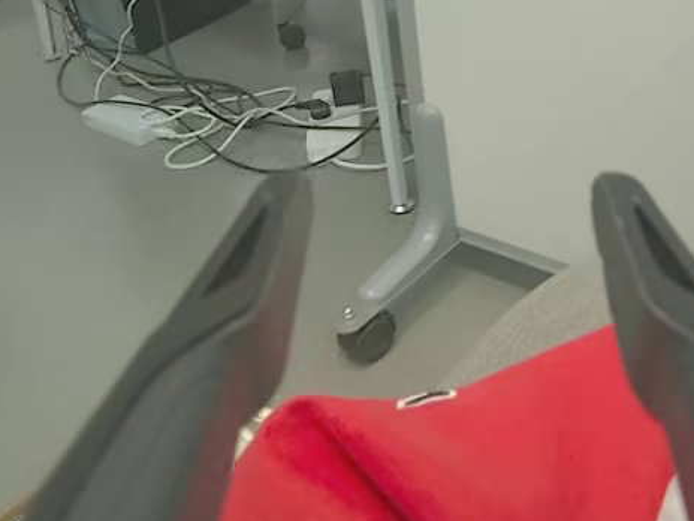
Question: Find the distance between the surface at [406, 300] and the surface at [17, 472].
Answer: Around 0.460 m, point to point.

Question: Camera-to-surface at [406, 300] range?
Answer: 0.951 m from the camera.

Question: Estimate the distance between the camera and the surface at [501, 162].
Answer: 0.803 m from the camera.

Question: If I'm looking through this camera, how far away is the surface at [17, 472]?
Answer: The camera is 0.880 m from the surface at [17, 472].

